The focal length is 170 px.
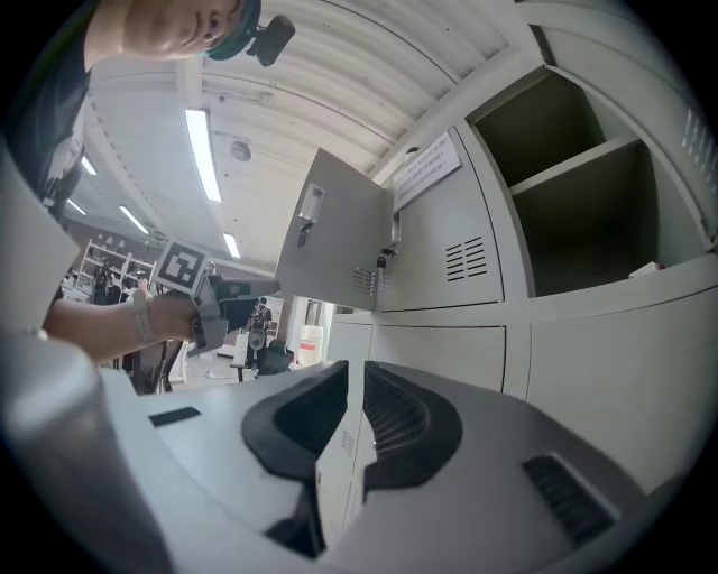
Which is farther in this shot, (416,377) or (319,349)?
(319,349)

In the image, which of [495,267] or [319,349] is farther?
[319,349]

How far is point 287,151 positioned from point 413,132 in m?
1.177

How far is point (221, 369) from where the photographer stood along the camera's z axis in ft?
9.416

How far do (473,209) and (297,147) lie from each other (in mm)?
1759

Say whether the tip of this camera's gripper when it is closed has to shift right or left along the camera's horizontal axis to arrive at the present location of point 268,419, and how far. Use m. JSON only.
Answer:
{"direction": "left", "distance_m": 0.021}

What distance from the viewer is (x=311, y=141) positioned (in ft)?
4.123

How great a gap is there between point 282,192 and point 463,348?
2.382 metres

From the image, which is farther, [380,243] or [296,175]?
[296,175]

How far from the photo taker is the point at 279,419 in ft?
0.152

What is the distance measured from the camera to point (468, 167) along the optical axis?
250mm

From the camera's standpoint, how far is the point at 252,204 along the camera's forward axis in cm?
213.0

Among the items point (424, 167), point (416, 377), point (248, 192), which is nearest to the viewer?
point (416, 377)

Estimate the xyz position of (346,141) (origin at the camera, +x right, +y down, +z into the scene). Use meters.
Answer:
(-0.109, -1.254, 1.255)

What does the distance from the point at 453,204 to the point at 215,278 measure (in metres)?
0.411

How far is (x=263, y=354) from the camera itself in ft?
6.323

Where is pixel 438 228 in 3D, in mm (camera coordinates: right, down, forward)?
(153, -104, 299)

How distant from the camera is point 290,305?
14.405 feet

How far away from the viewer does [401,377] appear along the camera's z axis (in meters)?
0.078

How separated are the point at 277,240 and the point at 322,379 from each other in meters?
3.552

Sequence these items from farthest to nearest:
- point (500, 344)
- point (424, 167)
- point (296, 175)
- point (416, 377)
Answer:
point (296, 175) > point (424, 167) > point (500, 344) > point (416, 377)

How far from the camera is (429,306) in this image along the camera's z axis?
0.281 m

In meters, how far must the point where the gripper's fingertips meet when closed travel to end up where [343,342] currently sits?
0.445

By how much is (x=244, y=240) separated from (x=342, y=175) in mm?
3734

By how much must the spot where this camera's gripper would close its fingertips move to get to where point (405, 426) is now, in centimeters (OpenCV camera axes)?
(2.8, 1.1, -4.6)

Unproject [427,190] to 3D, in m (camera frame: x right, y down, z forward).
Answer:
(0.159, -0.210, 0.342)

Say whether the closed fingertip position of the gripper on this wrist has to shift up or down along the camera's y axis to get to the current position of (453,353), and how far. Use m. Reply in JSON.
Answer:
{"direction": "down", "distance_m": 0.052}
